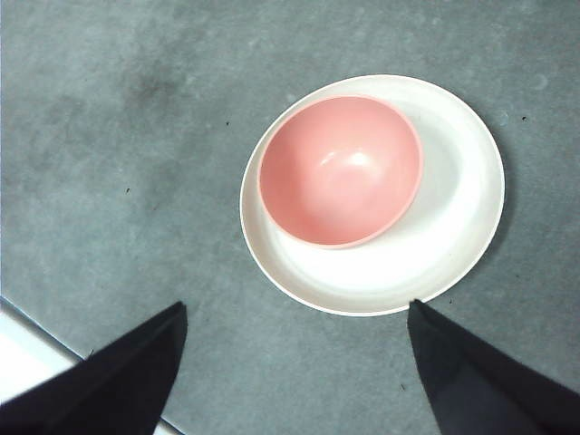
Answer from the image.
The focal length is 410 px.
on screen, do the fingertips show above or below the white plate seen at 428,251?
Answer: The fingertips appear below the white plate seen at 428,251 in the image.
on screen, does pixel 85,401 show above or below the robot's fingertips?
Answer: Pixel 85,401 appears below the robot's fingertips in the photo.
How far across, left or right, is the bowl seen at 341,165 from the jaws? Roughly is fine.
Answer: Around 4 cm to the right.
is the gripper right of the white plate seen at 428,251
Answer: no
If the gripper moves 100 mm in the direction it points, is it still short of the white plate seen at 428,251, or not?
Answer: yes
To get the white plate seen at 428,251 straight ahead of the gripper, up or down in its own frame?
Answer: It's down in the gripper's frame.
